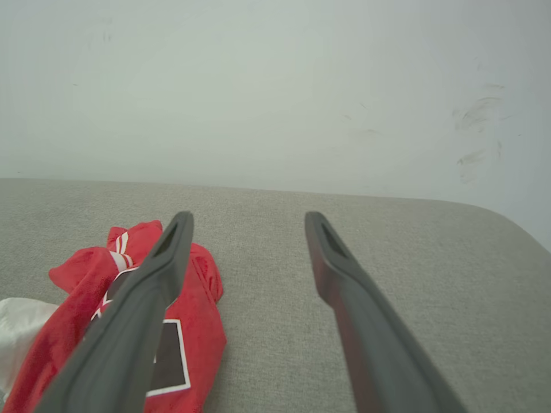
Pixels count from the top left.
Query: I want to know how far the garment near x=86, y=310 is from the camera.
Result: 18.6 cm.
Query: Ranking point x=41, y=373 and point x=90, y=80 by distance from the camera, which comes out farther?
Result: Point x=90, y=80.
Query: Camera distance of point x=542, y=89?
Result: 54.7 cm.
Query: Give me the depth of point x=296, y=202.
Result: 45.9 cm.
Query: Out of point x=453, y=146 and point x=329, y=392, which one is the farther away?
Result: Point x=453, y=146.
Query: Measure how far the garment near x=86, y=310 and point x=453, y=146 are from each other.
Result: 68.2 cm.
